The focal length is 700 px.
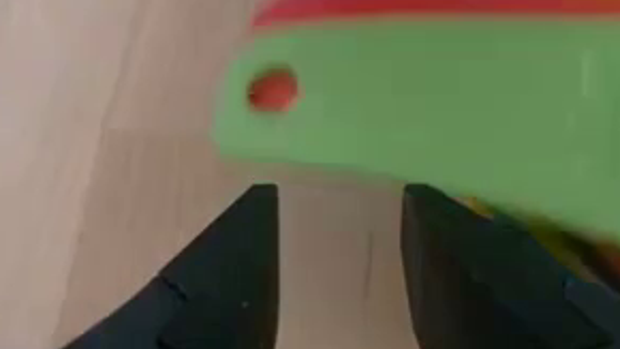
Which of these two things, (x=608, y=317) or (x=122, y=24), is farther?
(x=122, y=24)

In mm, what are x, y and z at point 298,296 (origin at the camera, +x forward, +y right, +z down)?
(178, -3, 30)

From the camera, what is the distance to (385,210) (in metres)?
0.185

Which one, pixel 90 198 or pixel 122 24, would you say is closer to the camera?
pixel 90 198

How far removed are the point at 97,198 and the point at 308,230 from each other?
6.1 centimetres

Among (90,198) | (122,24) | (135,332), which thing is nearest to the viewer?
(135,332)

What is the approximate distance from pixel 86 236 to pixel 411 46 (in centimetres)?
11.4

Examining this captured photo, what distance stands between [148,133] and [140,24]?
43 mm

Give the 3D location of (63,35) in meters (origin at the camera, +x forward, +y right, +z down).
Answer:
(0.224, -0.082, -0.046)

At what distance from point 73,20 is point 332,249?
0.391 feet

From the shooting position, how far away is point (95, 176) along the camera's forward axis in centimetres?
19.8

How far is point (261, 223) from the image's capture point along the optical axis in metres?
0.088

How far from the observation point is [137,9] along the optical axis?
0.740ft

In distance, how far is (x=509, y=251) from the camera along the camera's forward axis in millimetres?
82

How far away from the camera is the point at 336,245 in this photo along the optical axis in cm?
18.3

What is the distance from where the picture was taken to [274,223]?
9.1 cm

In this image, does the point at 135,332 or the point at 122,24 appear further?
the point at 122,24

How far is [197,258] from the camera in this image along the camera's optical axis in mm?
78

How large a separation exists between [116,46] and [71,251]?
0.227 ft

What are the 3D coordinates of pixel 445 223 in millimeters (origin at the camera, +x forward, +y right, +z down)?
(90, 17, 6)

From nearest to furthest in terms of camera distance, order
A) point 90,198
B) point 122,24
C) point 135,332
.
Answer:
point 135,332, point 90,198, point 122,24

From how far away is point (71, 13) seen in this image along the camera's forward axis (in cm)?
22.7
